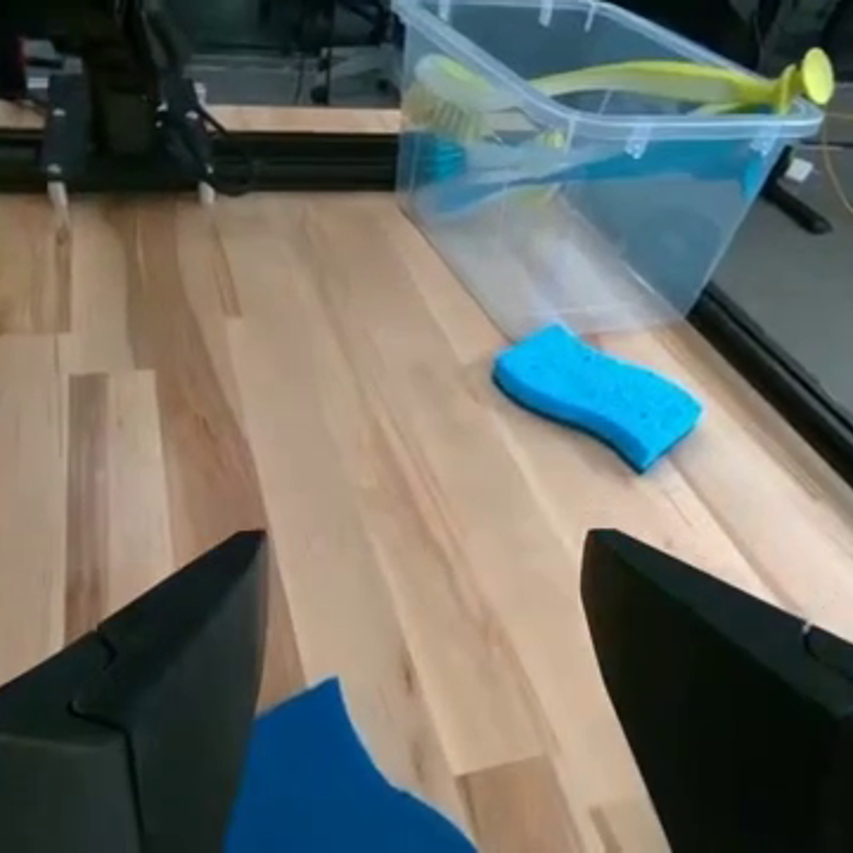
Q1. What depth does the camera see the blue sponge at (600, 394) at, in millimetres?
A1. 429 millimetres

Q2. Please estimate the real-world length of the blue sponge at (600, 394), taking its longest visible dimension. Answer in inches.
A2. 4.1 inches

